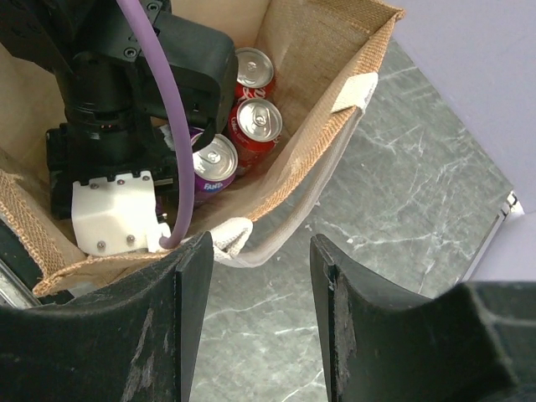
**Question:** what's the forward distance to the bag at pixel (x=335, y=135) from the fingertips along the gripper's axis
Answer in a sentence.
**Answer:** Projected onto the approach axis, the distance from the fingertips to the bag at pixel (x=335, y=135) comes to 11.2 cm.

**Question:** How far in front of the end effector tip, along its axis, is the purple can at pixel (x=213, y=163)? Answer in a sentence.
**Answer:** Counting only the direction the gripper points, the purple can at pixel (x=213, y=163) is ahead of the jaw tips by 16.4 cm.

